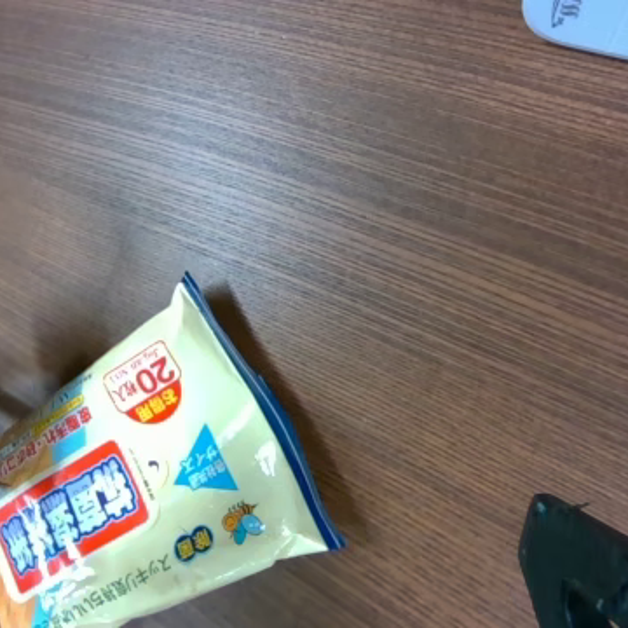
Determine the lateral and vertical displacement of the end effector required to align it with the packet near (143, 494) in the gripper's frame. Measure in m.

Move 0.050 m to the left and 0.115 m down.

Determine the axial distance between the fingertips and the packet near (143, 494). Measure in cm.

13.2 cm.

